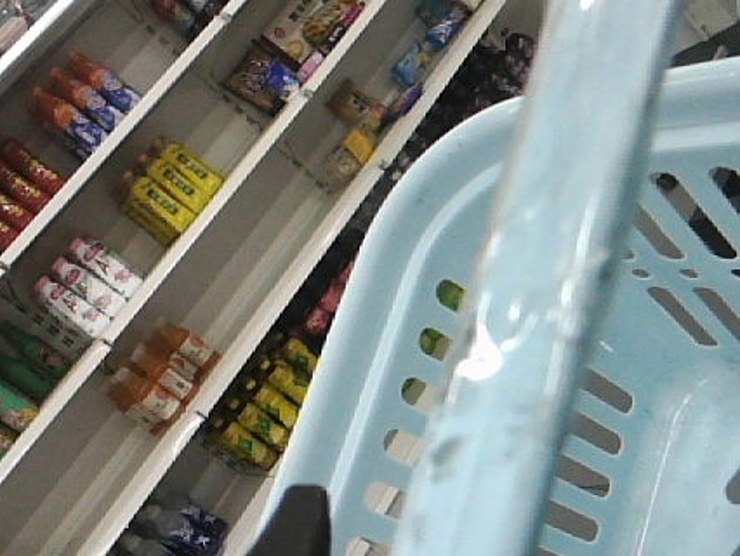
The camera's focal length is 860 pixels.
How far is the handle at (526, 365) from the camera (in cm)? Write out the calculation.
Actual size ~ 1.2 cm
Edge pixels: (460, 346), (577, 380)
Size in the image = sqrt((577 - 460)**2 + (380 - 346)**2) = 122 px
Distance from the camera = focal length * actual size / size in the image = 860 * 1.2 / 122 = 8.5 cm
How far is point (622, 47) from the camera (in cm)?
8.3
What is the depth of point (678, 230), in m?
0.255
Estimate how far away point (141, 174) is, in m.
2.169
